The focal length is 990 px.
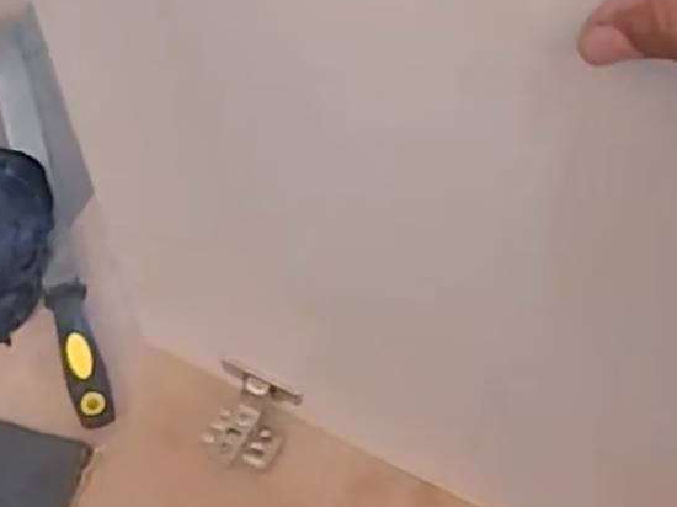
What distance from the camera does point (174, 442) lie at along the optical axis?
2.214ft

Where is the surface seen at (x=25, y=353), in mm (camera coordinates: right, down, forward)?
(-229, 73, 711)

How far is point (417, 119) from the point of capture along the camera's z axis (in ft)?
1.772

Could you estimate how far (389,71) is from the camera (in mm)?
528

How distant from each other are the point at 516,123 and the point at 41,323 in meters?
0.393

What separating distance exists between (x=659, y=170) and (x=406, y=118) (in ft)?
0.438

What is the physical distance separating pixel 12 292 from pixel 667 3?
1.877ft

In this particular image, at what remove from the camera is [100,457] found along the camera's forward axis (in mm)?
673

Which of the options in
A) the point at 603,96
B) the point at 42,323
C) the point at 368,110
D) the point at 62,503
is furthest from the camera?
the point at 42,323

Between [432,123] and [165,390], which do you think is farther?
[165,390]

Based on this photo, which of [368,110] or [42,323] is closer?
[368,110]

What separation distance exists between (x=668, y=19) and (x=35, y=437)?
53.7 centimetres

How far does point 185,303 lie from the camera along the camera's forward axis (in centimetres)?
68.1

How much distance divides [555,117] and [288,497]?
1.021ft

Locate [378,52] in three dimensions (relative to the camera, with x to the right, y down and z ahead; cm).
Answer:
(2.1, -10.6, 52.2)

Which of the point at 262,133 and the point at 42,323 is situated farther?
the point at 42,323

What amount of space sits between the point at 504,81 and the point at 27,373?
0.405 m

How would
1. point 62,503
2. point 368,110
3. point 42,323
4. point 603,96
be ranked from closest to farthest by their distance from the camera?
1. point 603,96
2. point 368,110
3. point 62,503
4. point 42,323

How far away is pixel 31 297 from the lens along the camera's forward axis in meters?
0.732

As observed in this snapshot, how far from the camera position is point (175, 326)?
692mm

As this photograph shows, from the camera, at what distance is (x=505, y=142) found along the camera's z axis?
529 mm

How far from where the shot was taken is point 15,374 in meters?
0.703

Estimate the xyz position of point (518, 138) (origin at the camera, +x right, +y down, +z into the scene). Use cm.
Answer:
(9.4, -6.1, 52.5)
